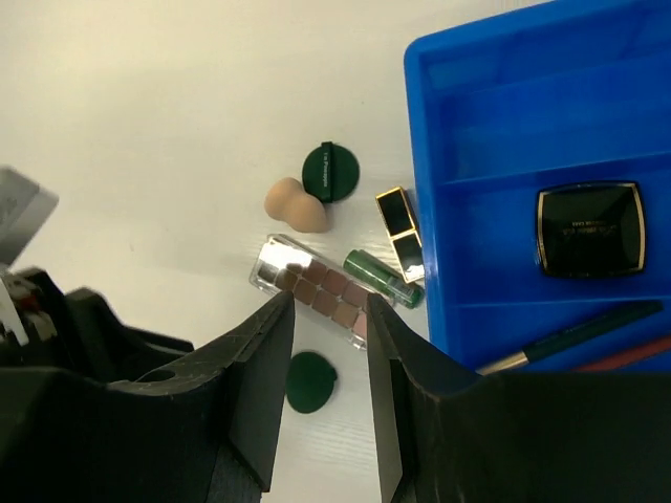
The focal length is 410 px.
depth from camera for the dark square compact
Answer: 277 millimetres from the camera.
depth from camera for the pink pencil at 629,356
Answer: 275 millimetres from the camera.
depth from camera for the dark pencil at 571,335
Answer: 286 millimetres from the camera.
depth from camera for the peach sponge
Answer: 343 millimetres from the camera.
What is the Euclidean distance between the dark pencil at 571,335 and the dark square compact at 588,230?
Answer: approx 75 millimetres
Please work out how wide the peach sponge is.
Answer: Probably around 33 millimetres.
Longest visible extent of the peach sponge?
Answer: Around 56 millimetres long.
